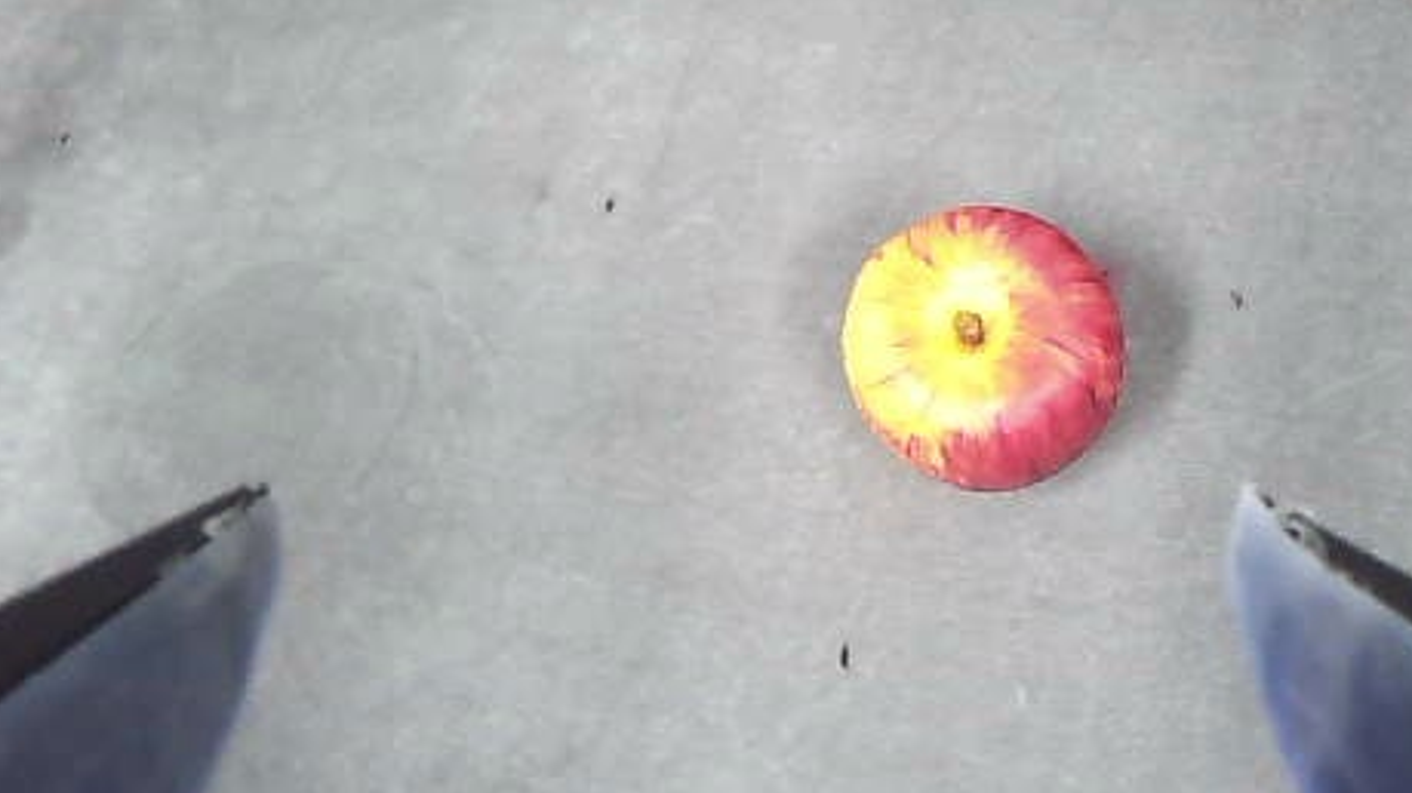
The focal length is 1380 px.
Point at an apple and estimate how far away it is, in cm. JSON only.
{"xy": [985, 336], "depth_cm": 34.0}
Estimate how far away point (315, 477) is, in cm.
42.4
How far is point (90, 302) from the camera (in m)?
0.472
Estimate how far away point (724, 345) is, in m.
0.419
